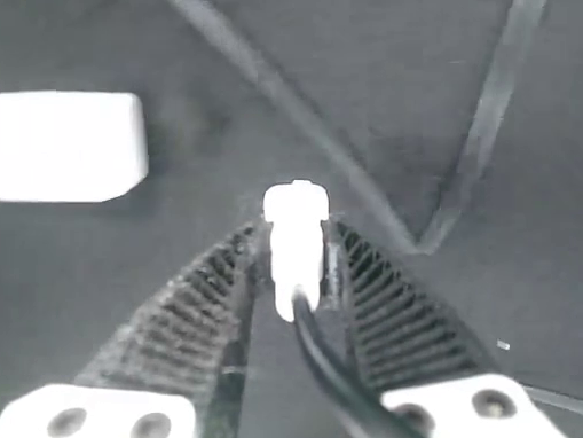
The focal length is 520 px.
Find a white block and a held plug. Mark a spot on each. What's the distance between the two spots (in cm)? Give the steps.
White block: pixel (50, 146), depth: about 16.0 cm
Held plug: pixel (294, 218), depth: about 12.3 cm
Gap across the image: about 7.9 cm
Depth gap = 16.0 - 12.3 = 3.7 cm
Total distance = sqrt(gap across the image^2 + depth gap^2) = sqrt(7.9^2 + 3.7^2) = 8.7 cm
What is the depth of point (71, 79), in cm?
16.4
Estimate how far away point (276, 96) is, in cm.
16.7
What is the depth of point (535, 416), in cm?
7.3
